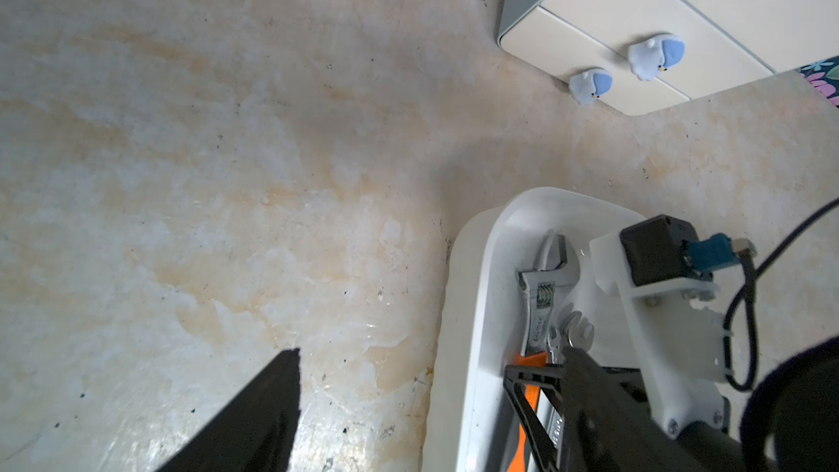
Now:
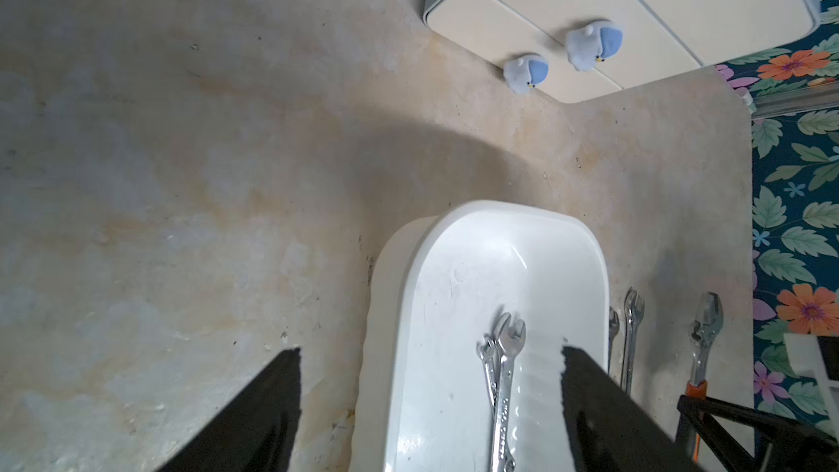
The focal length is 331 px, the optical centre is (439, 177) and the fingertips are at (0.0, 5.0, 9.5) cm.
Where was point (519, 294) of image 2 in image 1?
[586, 292]
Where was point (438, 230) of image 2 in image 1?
[506, 213]
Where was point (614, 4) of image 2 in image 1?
[675, 19]
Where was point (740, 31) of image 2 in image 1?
[811, 36]
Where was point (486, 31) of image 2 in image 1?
[553, 49]
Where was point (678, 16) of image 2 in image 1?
[741, 26]
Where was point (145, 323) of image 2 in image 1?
[288, 266]
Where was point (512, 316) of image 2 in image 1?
[578, 314]
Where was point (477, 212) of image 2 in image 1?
[541, 198]
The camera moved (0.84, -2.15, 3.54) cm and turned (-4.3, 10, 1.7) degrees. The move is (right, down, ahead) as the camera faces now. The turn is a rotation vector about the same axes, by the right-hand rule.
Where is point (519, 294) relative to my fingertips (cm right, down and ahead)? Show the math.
Match in image 1: (586, 292)
Lens distortion: small
With the camera's turn undone = (586, 292) rotated by (4.3, -10, -1.7) degrees = (522, 256)
Disparity in y = 256 - 294 = -38 px
Pixels from centre = 256 - 177 = 79 px
Depth = (focal length * move down - pixels from centre * move ahead) / disparity = (331 * (-2.15) - 79 * 3.54) / (-38) = (-711.65 - 279.66) / (-38) = -991.31 / (-38) = 26.1 cm
Right of the camera ~ 6.3 cm
Down from the camera ~ 8.6 cm
Offset = (right, down, depth) - fingertips = (6.3, 8.6, 26.1) - (0.0, 5.0, 9.5) = (6.3, 3.6, 16.6) cm
Between the fingers? no
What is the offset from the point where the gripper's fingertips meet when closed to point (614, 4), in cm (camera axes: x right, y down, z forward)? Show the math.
Match in image 1: (675, 19)
Lens distortion: small
With the camera's turn undone = (675, 19) rotated by (4.3, -10, -1.7) degrees = (599, -1)
Disparity in x = 599 - 614 = -15 px
Pixels from centre = 599 - 439 = 160 px
Depth = (focal length * move right - pixels from centre * move ahead) / disparity = (331 * 0.84 - 160 * 3.54) / (-15) = (278.04 - 566.4) / (-15) = -288.36 / (-15) = 19.2 cm
Right of the camera ~ 10.2 cm
Down from the camera ~ -9.5 cm
Offset = (right, down, depth) - fingertips = (10.2, -9.5, 19.2) - (0.0, 5.0, 9.5) = (10.2, -14.5, 9.7) cm
Between the fingers? no
